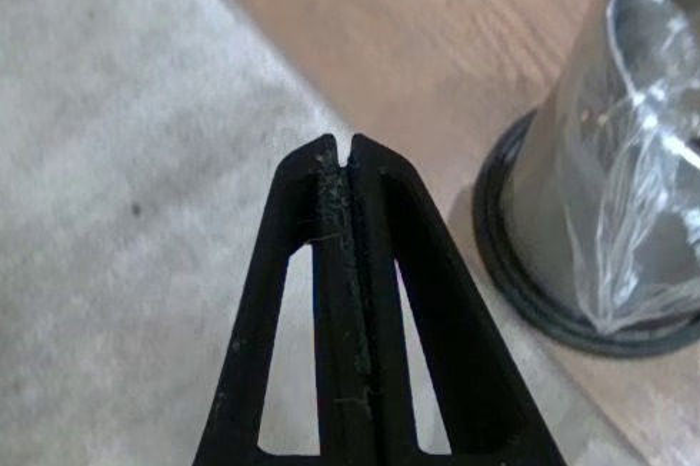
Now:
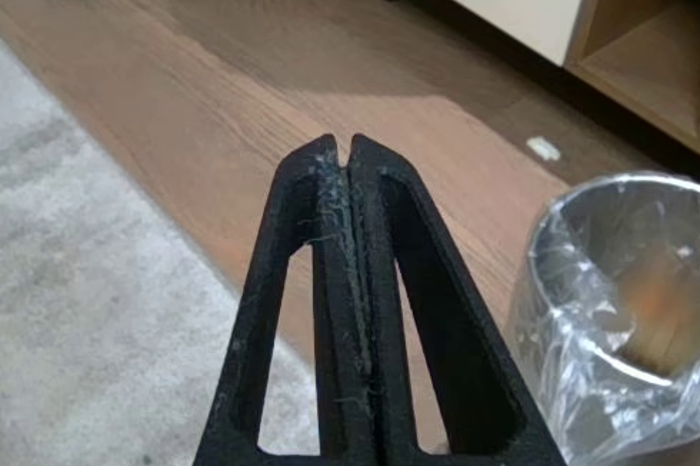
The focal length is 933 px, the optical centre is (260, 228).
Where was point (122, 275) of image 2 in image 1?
out of view
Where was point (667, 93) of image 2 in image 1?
out of view
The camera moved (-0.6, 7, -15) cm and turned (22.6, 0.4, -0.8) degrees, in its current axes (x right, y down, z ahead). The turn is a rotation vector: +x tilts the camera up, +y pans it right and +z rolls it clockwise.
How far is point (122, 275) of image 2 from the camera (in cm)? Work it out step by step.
In image 1: out of view, so can't triangulate
Estimated depth: about 107.4 cm
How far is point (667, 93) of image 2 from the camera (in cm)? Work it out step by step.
In image 1: out of view, so can't triangulate
Estimated depth: about 106.9 cm
